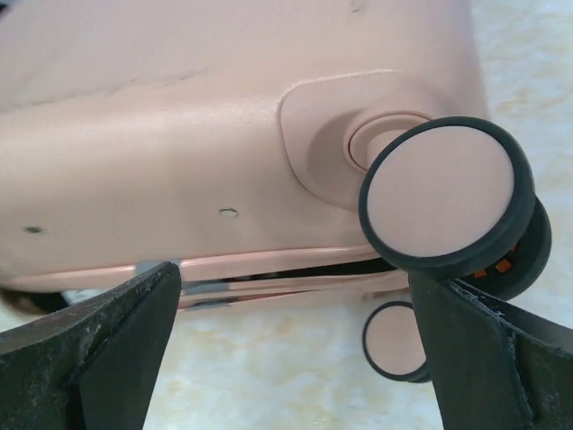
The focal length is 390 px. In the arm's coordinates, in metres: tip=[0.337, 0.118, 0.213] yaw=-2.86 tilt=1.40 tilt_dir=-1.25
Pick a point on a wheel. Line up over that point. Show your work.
Wheel: pixel (447, 197)
Where the gripper would land: (356, 361)
Offset right in the image ≈ 0.058 m
Offset up in the image ≈ 0.016 m
Image right, in the arm's axes = (cos(yaw), sin(yaw)) = (cos(-2.86), sin(-2.86)) = (-0.961, -0.278)
Image up, in the arm's axes = (-sin(yaw), cos(yaw)) = (0.278, -0.961)
Move = offset right × image right + offset up × image up = 0.058 × (-0.961, -0.278) + 0.016 × (0.278, -0.961) = (-0.051, -0.032) m
Target = tip + move = (0.337, 0.118) + (-0.051, -0.032) = (0.286, 0.086) m
Distance to move = √((-0.051)² + (-0.032)²) = 0.060 m
Lined up to begin with (within 0.02 m)? 0.060 ≥ 0.02, so no
